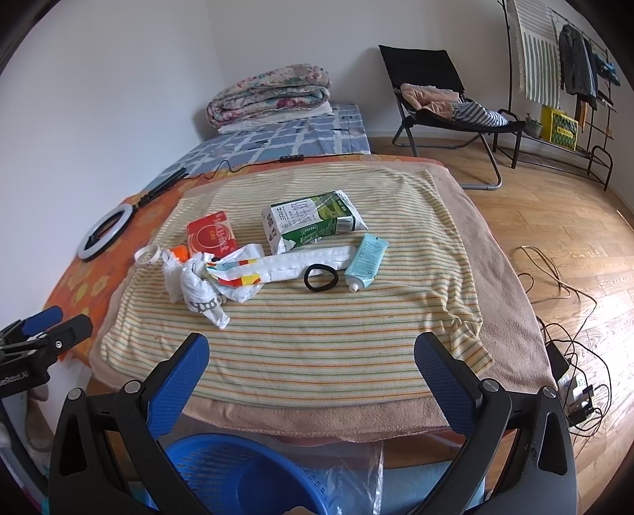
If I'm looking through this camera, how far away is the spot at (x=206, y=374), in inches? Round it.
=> 9 in, roughly.
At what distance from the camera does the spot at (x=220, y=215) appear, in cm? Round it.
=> Somewhere near 41 cm.
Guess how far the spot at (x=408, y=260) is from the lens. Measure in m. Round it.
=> It's 0.31 m away.
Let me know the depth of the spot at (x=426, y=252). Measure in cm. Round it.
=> The depth is 31 cm.
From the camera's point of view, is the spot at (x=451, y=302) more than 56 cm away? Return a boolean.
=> false
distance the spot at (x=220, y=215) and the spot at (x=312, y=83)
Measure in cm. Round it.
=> Roughly 106 cm.
